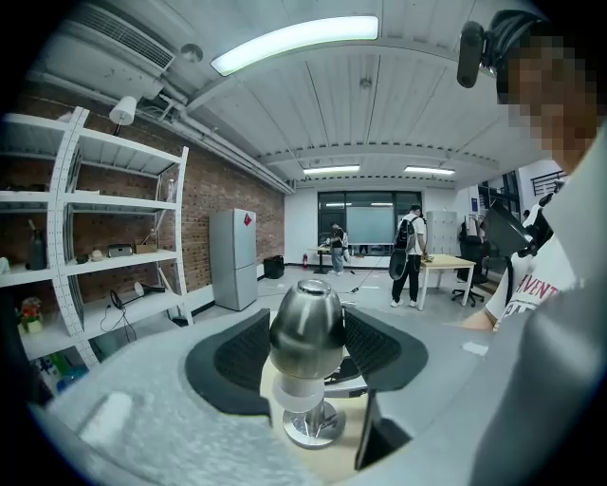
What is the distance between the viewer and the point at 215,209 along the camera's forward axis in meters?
2.093

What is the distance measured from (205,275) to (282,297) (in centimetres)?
133.4

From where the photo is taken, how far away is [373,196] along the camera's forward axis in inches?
171.17

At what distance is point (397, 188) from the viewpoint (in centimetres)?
394.6

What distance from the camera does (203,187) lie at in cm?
182.2

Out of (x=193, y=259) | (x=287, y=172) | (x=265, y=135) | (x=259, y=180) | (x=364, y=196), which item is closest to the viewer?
(x=193, y=259)

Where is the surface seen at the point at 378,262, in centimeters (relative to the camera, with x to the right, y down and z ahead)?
(243.7, 69.3, 430.9)

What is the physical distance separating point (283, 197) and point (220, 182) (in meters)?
2.708

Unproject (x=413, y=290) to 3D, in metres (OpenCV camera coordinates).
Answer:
(1.692, 0.766, 1.815)

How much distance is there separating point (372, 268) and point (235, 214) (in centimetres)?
422.4

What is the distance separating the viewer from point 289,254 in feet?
15.870

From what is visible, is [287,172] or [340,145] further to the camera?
[287,172]

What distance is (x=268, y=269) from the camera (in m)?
3.513

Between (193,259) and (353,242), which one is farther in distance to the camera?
(353,242)

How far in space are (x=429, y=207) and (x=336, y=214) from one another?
3.062 m

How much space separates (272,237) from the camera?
4049mm

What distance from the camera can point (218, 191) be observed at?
6.976ft
